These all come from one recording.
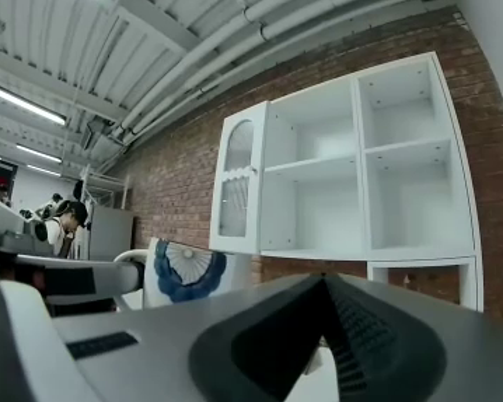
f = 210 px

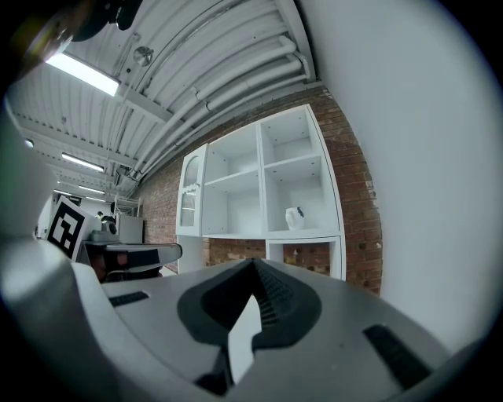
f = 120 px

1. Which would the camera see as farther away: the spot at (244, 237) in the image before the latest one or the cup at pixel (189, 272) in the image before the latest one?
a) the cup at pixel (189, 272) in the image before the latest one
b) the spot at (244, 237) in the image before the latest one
b
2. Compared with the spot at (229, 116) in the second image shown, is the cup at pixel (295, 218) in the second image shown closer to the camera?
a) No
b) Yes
b
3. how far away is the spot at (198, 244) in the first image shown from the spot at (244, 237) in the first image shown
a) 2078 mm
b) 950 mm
b
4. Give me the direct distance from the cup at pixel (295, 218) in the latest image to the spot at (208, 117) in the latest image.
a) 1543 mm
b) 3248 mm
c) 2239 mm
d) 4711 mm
a
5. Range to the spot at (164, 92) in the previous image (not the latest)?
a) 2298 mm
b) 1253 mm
a
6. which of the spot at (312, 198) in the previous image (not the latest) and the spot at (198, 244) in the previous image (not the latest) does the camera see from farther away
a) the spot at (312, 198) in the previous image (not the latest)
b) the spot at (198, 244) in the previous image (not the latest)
b
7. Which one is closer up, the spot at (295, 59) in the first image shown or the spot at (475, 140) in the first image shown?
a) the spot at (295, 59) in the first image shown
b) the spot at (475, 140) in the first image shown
b
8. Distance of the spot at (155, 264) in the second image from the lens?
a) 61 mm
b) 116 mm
b
